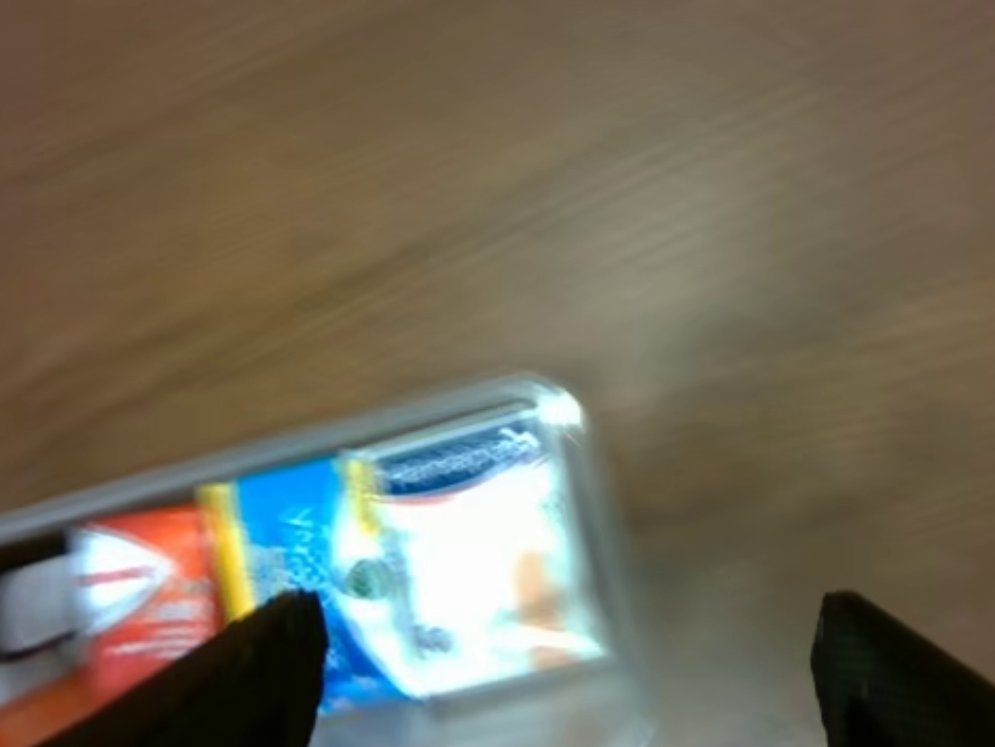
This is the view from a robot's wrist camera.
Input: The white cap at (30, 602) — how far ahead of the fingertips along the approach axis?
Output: 16.0 cm
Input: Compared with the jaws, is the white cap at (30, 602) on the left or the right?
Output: left
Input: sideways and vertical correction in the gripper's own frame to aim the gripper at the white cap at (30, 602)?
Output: left: 23.6 cm, down: 14.5 cm
